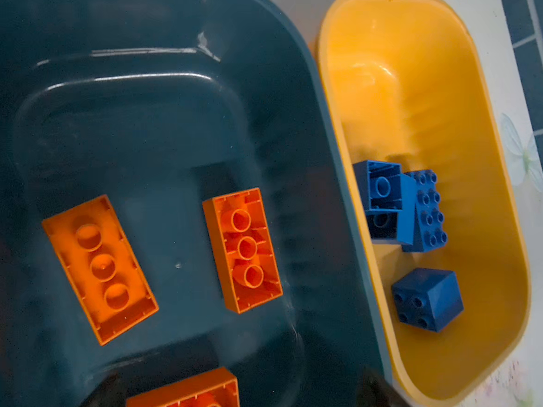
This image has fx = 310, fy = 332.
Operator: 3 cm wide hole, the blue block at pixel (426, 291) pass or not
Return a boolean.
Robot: false
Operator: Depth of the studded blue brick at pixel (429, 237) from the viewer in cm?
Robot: ~25.3 cm
